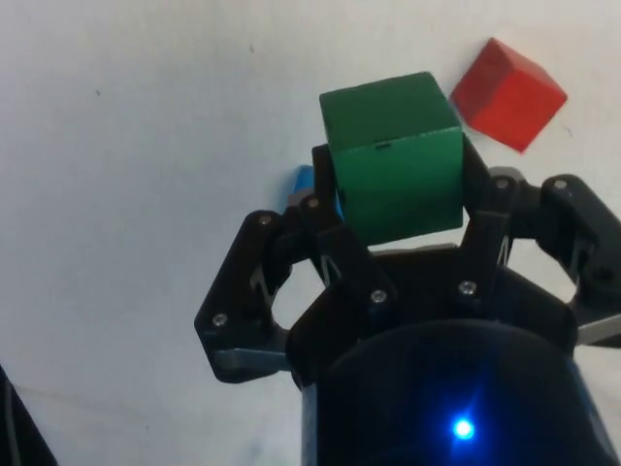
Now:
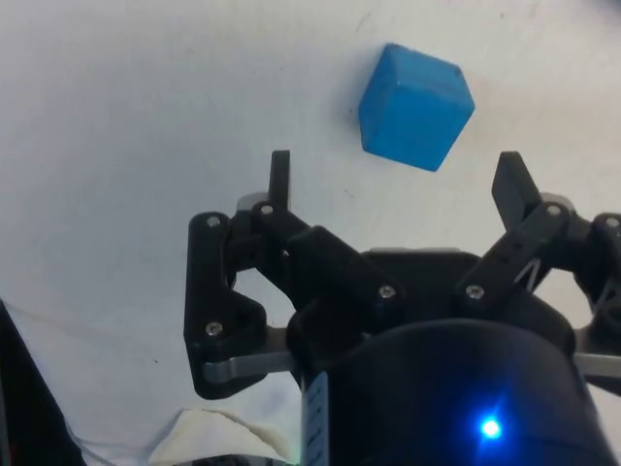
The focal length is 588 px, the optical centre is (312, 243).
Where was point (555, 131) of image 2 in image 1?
hidden
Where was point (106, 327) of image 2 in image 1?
[100, 401]
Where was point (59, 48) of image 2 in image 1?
[50, 190]
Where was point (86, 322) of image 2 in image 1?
[83, 398]
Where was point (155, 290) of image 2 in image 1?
[139, 366]
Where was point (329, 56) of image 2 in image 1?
[257, 178]
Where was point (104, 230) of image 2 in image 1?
[93, 321]
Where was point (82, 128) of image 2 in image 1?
[71, 245]
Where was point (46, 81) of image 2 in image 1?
[41, 214]
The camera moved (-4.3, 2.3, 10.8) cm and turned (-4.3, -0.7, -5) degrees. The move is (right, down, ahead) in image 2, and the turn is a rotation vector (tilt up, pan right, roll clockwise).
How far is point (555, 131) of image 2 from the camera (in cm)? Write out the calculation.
In image 1: hidden, so can't triangulate
Depth ≈ 40.7 cm
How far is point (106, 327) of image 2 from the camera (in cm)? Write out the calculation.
In image 1: (100, 401)
Lens distortion: small
Without the rotation = (100, 401) rotated by (4.3, 0.7, 5) degrees = (101, 336)
Shift in y = 336 - 327 = 9 px, too small to triangulate
Depth ≈ 54.7 cm
